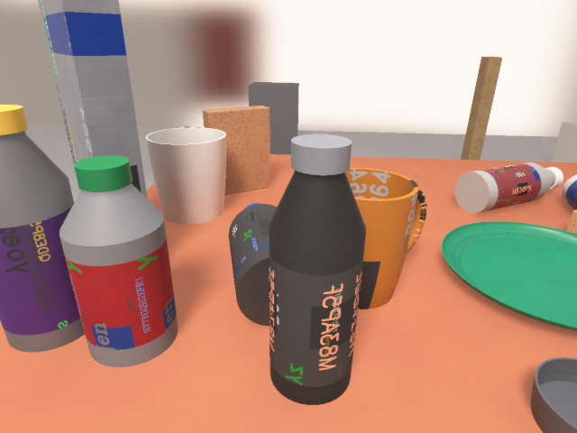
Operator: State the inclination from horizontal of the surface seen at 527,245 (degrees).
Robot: 1
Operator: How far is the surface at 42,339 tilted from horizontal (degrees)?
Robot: 90
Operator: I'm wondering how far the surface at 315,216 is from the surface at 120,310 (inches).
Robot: 5.5
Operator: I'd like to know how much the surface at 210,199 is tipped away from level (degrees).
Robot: 83
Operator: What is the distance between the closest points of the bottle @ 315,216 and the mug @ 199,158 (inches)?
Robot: 8.6
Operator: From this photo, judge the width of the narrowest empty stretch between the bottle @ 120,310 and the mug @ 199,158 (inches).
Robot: 5.9
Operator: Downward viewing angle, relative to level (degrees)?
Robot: 24
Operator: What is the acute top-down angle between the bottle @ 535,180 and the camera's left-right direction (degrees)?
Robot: 24
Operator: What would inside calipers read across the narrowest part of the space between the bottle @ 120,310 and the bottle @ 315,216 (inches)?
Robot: 2.9
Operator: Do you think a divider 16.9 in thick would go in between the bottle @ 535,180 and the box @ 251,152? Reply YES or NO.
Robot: NO.
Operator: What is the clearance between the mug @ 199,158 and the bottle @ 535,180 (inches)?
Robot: 11.7
